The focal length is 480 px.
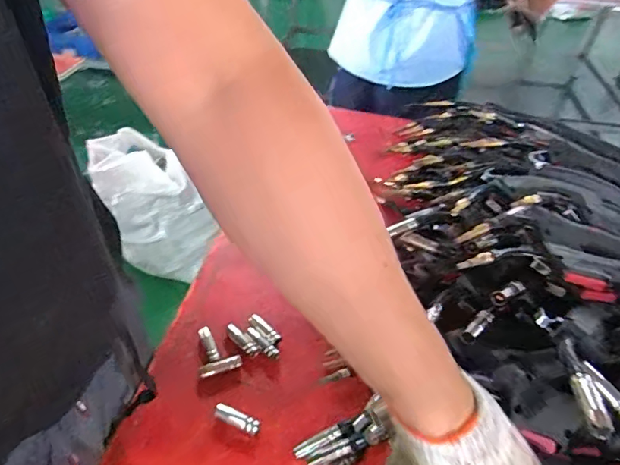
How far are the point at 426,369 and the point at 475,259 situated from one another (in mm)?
266

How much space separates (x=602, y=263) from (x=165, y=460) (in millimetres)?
529

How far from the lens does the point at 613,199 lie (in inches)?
27.88

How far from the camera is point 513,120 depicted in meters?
0.875

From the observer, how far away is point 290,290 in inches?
12.03

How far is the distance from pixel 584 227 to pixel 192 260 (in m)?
1.278

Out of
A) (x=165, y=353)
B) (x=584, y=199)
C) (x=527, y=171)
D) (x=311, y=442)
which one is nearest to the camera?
(x=311, y=442)

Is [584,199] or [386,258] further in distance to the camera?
[584,199]

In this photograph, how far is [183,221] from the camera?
161.0 cm

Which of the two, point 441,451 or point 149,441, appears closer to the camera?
point 441,451

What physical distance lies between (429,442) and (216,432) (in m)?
0.325

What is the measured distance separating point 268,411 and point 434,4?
99.1 centimetres

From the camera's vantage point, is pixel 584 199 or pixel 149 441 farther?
pixel 584 199

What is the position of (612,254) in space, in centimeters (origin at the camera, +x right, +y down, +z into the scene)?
(35.0, 2.5, 59.9)

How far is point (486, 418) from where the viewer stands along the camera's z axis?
30.2 cm

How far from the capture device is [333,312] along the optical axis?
0.300 meters

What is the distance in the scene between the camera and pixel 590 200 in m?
0.672

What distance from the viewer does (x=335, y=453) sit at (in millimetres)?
498

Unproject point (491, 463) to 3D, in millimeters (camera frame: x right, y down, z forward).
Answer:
(105, 136, 298)

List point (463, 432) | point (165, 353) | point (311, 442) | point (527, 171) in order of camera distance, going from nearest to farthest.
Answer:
1. point (463, 432)
2. point (311, 442)
3. point (165, 353)
4. point (527, 171)

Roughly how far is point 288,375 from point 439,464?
0.321 meters

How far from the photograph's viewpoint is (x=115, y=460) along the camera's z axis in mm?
511

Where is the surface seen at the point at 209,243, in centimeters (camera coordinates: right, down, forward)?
(-34.9, 3.9, 162.1)
